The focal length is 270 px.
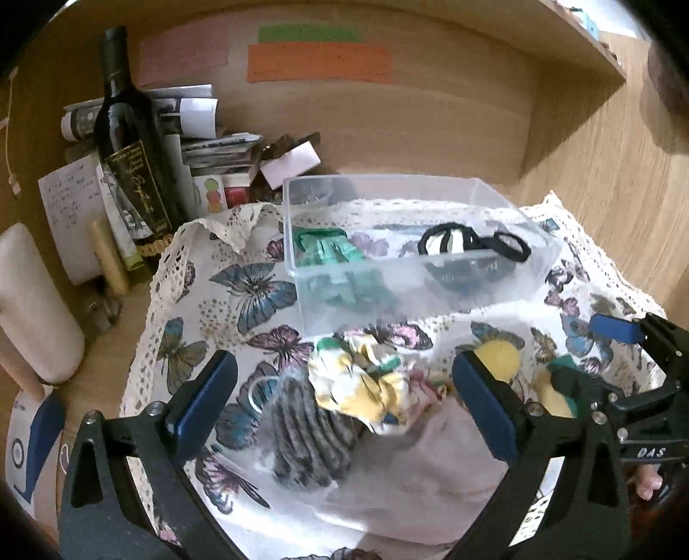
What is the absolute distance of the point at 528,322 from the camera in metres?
0.22

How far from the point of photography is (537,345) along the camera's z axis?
0.20 metres

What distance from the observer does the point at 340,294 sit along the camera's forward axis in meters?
0.18

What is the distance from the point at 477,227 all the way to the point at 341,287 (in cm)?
25.7

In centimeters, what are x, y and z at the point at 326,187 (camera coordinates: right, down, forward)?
(-2.1, -10.4, 28.9)

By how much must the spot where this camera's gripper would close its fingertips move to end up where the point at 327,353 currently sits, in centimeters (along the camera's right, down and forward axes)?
(-0.9, 0.6, 1.1)

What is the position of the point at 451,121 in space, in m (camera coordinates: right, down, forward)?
(0.184, -0.268, 0.368)

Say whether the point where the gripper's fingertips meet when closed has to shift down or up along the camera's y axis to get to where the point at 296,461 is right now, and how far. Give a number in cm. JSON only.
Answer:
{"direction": "down", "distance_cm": 4.9}

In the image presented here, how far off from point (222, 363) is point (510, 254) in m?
0.20

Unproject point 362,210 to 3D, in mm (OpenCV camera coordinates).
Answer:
(26, -96, 361)

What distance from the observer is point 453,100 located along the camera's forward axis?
1.124ft

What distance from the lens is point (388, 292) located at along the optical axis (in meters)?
0.19

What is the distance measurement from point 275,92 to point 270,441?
1.306 ft

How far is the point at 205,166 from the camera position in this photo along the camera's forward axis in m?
0.24

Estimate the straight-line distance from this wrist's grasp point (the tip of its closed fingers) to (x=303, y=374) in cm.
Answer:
3.9

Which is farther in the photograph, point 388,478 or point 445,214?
point 445,214

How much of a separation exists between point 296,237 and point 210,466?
0.22 meters

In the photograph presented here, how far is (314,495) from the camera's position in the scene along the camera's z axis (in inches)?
4.08

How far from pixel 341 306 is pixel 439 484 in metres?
0.14

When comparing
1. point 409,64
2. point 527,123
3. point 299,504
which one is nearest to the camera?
point 299,504

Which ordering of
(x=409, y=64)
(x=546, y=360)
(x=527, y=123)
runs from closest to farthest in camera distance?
(x=546, y=360), (x=409, y=64), (x=527, y=123)

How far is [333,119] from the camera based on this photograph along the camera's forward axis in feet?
1.12

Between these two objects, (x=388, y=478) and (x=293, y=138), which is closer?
(x=388, y=478)

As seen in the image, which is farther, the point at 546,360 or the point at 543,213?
the point at 543,213

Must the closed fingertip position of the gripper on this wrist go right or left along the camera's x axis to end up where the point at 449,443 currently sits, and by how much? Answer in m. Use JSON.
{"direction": "right", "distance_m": 0.056}

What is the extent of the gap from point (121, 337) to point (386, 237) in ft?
1.07

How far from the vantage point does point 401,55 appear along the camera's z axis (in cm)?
28.7
